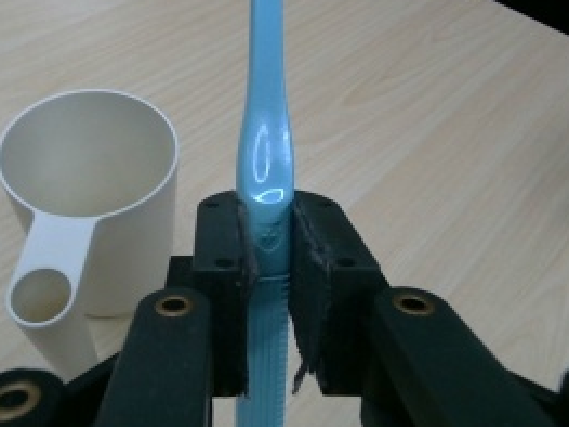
- Given 50 cm, is the cup at (87,198) nearer the camera than that? (yes/no)
- Yes.
- Given 19 cm, is the spot at (481,187) nearer the camera than that? (yes/no)
- No.
- Given 5 cm, is the toothbrush handle at (265,165) nearer the camera than that? (yes/no)
- No.
- Given 20 cm, is the spot at (180,74) nearer the camera than that? (yes/no)
- No.
- Given 50 cm, is the spot at (55,196) nearer the camera than that? (yes/no)
- Yes.
